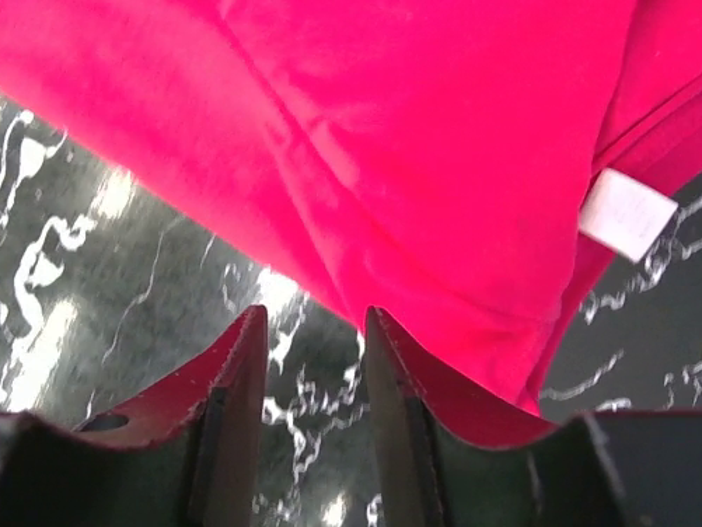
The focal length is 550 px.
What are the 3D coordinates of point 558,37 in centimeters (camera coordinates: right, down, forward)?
(7.5, -8.2, 19.8)

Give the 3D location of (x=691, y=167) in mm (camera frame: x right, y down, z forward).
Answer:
(131, -37, 216)

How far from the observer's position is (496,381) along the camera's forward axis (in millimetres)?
240

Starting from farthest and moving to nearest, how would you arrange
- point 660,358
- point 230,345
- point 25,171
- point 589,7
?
point 25,171 → point 660,358 → point 589,7 → point 230,345

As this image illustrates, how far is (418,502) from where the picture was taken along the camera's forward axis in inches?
2.88

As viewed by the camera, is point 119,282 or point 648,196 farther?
point 119,282

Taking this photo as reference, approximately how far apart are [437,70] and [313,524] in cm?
25.2

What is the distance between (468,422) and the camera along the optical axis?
75 millimetres

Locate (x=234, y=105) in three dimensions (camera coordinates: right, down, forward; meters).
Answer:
(-0.050, -0.067, 0.230)

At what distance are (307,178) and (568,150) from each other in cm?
10.2

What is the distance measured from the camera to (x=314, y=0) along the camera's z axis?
21.0cm

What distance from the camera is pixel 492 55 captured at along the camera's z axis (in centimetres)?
20.2

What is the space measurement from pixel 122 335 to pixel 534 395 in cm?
21.2

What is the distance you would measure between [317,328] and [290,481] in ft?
0.320

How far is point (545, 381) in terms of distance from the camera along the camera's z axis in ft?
0.848

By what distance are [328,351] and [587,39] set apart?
0.174 m

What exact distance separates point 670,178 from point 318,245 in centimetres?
14.1

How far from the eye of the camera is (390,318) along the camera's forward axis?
13.7 cm

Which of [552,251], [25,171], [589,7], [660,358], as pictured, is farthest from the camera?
[25,171]

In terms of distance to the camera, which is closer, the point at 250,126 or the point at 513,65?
the point at 513,65

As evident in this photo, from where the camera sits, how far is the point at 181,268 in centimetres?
27.2

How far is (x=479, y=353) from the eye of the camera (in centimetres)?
23.8

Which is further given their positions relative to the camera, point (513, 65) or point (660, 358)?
point (660, 358)
